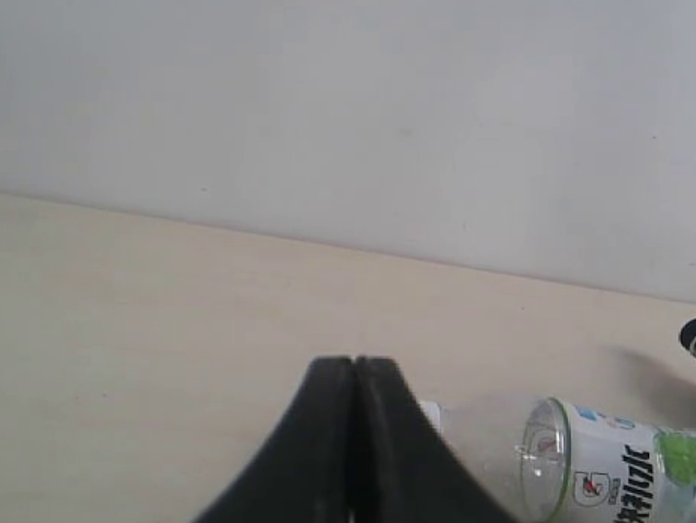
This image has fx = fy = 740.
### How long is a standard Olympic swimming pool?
50 metres

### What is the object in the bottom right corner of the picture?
It is a clear plastic bottle with a label, lying on its side.

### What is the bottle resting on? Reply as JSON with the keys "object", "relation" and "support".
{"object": "bottle", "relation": "on", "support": "table"}

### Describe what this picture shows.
A dark gripper reaches over a light tabletop where a clear plastic bottle lies on its side, with a plain pale wall behind.

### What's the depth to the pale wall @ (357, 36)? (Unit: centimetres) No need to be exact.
61

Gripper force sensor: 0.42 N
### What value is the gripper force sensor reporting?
0.42 N

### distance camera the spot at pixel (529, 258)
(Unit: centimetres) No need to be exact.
74

